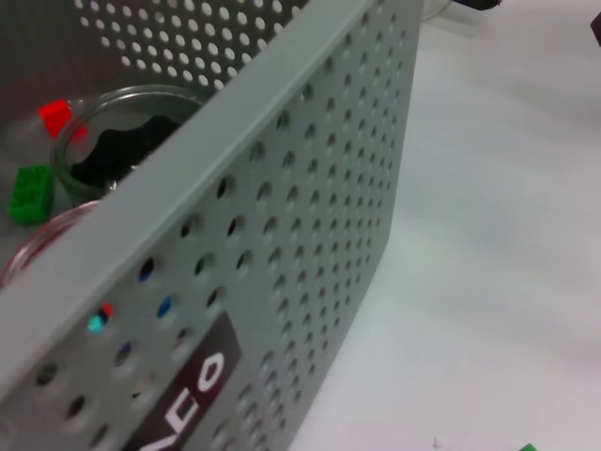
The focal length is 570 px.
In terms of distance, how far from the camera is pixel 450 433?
0.210 metres

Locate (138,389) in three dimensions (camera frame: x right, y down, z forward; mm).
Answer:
(-26, 27, 97)

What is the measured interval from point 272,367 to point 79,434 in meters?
0.071

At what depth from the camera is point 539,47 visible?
1.212ft

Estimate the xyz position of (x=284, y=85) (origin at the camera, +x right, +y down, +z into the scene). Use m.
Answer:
(-0.002, -0.023, 0.091)

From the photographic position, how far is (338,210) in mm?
162

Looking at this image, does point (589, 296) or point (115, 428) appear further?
point (589, 296)

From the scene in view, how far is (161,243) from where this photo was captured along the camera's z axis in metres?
0.089

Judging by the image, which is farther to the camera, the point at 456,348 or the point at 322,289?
the point at 456,348

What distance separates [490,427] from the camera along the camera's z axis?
0.693 feet

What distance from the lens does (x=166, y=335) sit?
0.325 ft

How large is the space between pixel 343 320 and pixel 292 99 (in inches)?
4.58

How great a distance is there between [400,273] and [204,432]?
151 mm

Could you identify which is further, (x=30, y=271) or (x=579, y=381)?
(x=579, y=381)

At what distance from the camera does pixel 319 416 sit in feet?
0.713

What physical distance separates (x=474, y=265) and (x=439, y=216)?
3.2cm

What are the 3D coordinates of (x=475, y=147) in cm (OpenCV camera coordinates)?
(9.8, -4.5, 31.1)

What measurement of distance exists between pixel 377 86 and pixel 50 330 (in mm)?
120

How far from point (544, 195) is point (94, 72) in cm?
25.4

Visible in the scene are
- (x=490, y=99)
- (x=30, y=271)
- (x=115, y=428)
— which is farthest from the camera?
(x=490, y=99)

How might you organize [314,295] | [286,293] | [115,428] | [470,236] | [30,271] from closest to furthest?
[30,271], [115,428], [286,293], [314,295], [470,236]

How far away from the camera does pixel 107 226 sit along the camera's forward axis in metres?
0.073

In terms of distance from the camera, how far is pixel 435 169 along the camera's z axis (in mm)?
302
